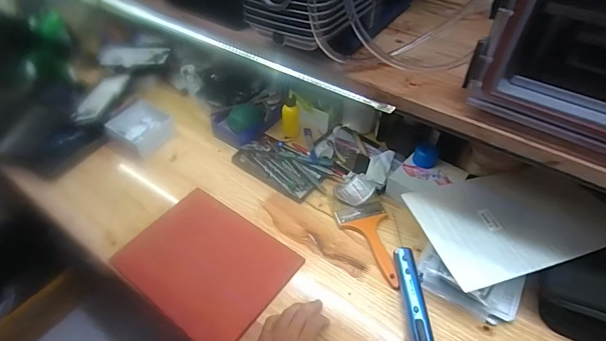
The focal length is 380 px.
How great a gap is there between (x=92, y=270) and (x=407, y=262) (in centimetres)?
107.4

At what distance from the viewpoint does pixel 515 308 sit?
21.48 inches

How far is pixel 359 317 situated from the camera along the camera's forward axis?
55.0 cm

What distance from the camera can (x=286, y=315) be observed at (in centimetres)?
50.8

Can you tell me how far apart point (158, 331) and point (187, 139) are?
723mm

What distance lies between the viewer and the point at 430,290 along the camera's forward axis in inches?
22.29

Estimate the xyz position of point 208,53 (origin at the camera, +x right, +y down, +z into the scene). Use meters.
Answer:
(-0.239, -0.293, 0.942)

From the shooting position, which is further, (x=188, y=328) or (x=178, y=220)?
(x=178, y=220)

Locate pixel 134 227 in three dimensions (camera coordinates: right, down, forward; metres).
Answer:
(-0.290, 0.097, 0.636)

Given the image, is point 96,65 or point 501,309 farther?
point 96,65

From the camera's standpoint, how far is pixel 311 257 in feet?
1.989

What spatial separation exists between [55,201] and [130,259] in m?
0.222

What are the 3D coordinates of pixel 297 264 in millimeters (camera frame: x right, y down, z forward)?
(-9, 147, 597)

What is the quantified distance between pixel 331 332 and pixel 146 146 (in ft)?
1.669

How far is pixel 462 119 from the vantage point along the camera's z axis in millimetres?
393

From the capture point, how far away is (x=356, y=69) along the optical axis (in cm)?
44.5

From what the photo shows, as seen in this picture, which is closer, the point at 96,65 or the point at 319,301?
the point at 319,301

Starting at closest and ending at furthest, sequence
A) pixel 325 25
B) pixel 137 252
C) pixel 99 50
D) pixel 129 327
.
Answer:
pixel 325 25 → pixel 137 252 → pixel 99 50 → pixel 129 327

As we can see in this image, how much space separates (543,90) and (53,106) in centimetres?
86.5

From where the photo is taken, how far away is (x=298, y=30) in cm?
40.9

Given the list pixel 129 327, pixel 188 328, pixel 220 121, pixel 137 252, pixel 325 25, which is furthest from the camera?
pixel 129 327

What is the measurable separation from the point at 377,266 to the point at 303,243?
121 millimetres

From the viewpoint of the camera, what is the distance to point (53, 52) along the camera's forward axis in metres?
0.783
